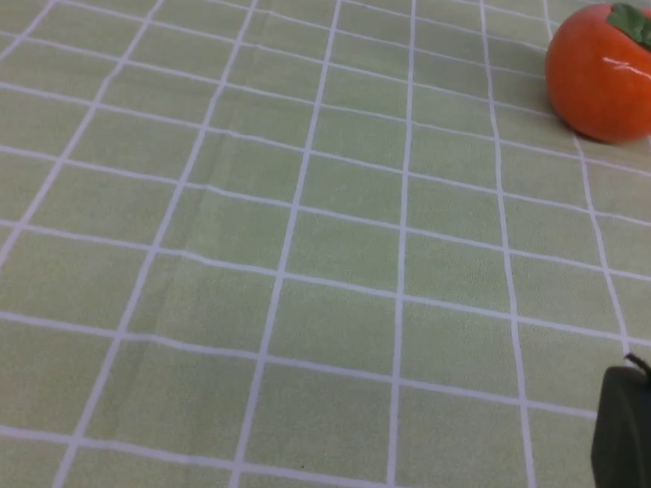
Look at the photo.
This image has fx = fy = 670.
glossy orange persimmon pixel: (623,72)
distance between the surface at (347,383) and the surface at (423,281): 5.9 centimetres
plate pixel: Not in the image
